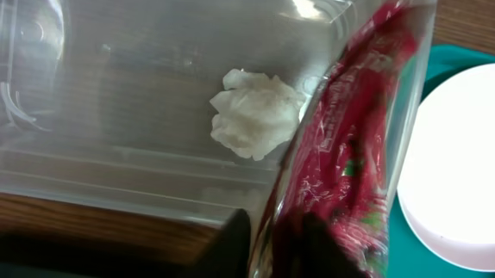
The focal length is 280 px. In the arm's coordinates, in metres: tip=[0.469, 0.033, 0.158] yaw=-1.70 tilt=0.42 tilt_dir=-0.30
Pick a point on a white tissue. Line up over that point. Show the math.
White tissue: at (255, 121)
Going straight down, the gripper lands at: (262, 159)
Offset right in the image ≈ -0.006 m
Offset up in the image ≈ 0.031 m
Image right, in the arm's axes = (cos(yaw), sin(yaw)) = (cos(-1.70), sin(-1.70)) = (-0.129, -0.992)
Image up, in the arm's axes = (-sin(yaw), cos(yaw)) = (0.992, -0.129)
Move = offset right · image right + offset up · image up = -0.006 · (-0.129, -0.992) + 0.031 · (0.992, -0.129) = (0.032, 0.002) m
Goal = tip + move = (0.469, 0.033) + (0.032, 0.002) = (0.501, 0.035) m
Length of the move = √(0.032² + 0.002²) = 0.032 m
Lined up to begin with (within 0.02 m)? 0.032 ≥ 0.02, so no
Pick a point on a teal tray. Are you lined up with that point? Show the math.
Teal tray: at (415, 262)
Going straight down, the gripper lands at: (262, 159)
Offset right in the image ≈ 0.150 m
Offset up in the image ≈ -0.107 m
Image right, in the arm's axes = (cos(yaw), sin(yaw)) = (cos(-1.70), sin(-1.70)) = (-0.129, -0.992)
Image up, in the arm's axes = (-sin(yaw), cos(yaw)) = (0.992, -0.129)
Move = offset right · image right + offset up · image up = 0.150 · (-0.129, -0.992) + (-0.107) · (0.992, -0.129) = (-0.125, -0.135) m
Goal = tip + move = (0.469, 0.033) + (-0.125, -0.135) = (0.344, -0.102) m
Length of the move = √((-0.125)² + (-0.135)²) = 0.184 m
Lined up (within 0.02 m)? 0.184 ≥ 0.02, so no
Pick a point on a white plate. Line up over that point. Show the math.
White plate: at (476, 182)
Going straight down, the gripper lands at: (262, 159)
Offset right in the image ≈ 0.206 m
Offset up in the image ≈ -0.027 m
Image right, in the arm's axes = (cos(yaw), sin(yaw)) = (cos(-1.70), sin(-1.70)) = (-0.129, -0.992)
Image up, in the arm's axes = (-sin(yaw), cos(yaw)) = (0.992, -0.129)
Move = offset right · image right + offset up · image up = 0.206 · (-0.129, -0.992) + (-0.027) · (0.992, -0.129) = (-0.053, -0.201) m
Goal = tip + move = (0.469, 0.033) + (-0.053, -0.201) = (0.416, -0.168) m
Length of the move = √((-0.053)² + (-0.201)²) = 0.208 m
Lined up to begin with (within 0.02 m)? 0.208 ≥ 0.02, so no
